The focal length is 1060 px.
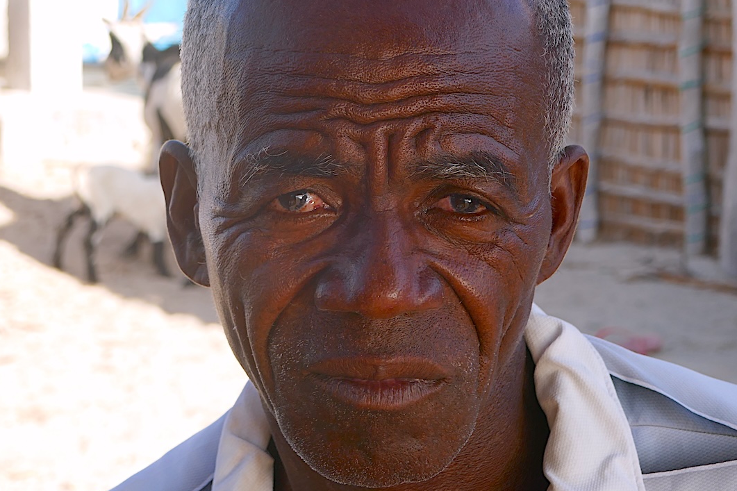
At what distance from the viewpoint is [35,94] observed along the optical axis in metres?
8.19

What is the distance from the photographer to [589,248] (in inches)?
283

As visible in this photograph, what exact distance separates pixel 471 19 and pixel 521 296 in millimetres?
358

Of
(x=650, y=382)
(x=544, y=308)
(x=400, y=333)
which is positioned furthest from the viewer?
(x=544, y=308)

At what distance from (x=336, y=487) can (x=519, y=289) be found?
1.26 ft

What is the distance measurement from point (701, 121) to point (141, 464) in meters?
4.24

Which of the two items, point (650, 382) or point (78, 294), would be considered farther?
point (78, 294)

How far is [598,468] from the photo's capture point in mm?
1374

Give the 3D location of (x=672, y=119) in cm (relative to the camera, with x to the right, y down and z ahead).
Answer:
(196, -82, 682)

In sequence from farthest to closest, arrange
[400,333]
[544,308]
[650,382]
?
1. [544,308]
2. [650,382]
3. [400,333]

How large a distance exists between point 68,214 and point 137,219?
0.85m

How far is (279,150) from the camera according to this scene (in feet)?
4.29

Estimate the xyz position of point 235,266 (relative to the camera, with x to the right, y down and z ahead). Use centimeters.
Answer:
(-17, 3, 137)

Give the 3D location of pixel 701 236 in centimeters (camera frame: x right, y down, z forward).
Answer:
(209, -6, 666)

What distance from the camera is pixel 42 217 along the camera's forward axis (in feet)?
23.3

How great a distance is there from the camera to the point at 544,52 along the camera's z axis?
136 cm

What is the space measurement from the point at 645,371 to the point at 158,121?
538 cm

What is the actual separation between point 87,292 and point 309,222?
495cm

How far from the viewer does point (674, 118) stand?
6808 mm

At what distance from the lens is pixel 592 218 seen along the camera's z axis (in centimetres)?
737

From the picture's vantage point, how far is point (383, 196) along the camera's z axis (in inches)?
50.0

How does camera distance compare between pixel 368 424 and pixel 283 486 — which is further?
pixel 283 486

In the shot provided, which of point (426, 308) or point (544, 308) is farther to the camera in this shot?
point (544, 308)
